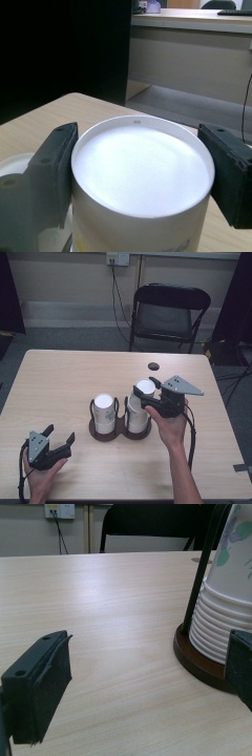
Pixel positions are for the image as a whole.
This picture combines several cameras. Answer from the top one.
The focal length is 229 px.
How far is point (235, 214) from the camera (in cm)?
7.4
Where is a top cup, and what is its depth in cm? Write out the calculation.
Location: (142, 173)
Opposite edges: (73, 183), (212, 183)
Apparent size = 212 - 73 = 139 px
Actual size ≈ 4.7 cm
Depth = focal length · actual size / apparent size = 229 · 4.7 / 139 = 7.7 cm
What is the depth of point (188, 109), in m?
1.663
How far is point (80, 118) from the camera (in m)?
0.556
